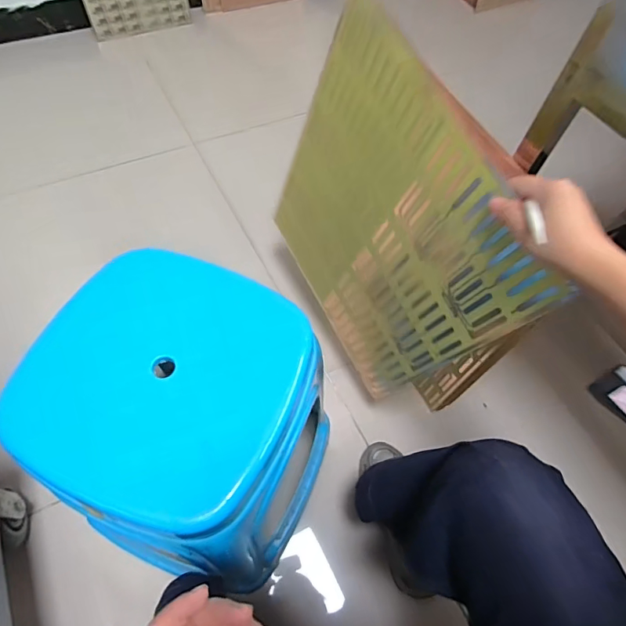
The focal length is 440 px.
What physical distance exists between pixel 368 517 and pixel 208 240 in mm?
849

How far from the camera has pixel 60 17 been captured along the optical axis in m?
1.496

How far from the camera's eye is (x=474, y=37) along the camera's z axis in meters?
1.794

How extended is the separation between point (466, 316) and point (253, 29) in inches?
63.11

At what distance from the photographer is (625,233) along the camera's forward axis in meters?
1.143

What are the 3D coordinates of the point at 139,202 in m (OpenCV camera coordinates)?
(-0.492, -0.314, 1.245)

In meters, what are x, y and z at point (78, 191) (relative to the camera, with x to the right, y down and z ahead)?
(-0.655, -0.339, 1.224)

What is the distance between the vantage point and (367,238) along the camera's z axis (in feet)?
2.195

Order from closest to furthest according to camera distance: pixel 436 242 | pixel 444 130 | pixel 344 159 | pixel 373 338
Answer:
1. pixel 444 130
2. pixel 436 242
3. pixel 344 159
4. pixel 373 338

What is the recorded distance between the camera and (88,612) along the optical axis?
2.353 feet

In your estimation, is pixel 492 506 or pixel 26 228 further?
pixel 26 228

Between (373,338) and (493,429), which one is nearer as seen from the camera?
(373,338)

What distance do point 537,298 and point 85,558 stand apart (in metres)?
0.827

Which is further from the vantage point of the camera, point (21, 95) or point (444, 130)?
point (21, 95)

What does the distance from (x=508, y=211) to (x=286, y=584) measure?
1.492 m

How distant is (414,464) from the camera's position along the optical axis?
535 mm

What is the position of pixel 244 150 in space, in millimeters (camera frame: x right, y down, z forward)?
(-193, -454, 1232)

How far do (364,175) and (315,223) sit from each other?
7.12 inches

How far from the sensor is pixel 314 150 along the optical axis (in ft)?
2.309

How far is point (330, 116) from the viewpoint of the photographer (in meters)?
0.638

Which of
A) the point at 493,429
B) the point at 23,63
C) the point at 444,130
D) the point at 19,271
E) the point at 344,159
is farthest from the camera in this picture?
the point at 23,63

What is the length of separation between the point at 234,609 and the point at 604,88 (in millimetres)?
543

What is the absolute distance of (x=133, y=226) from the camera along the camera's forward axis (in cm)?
123.6
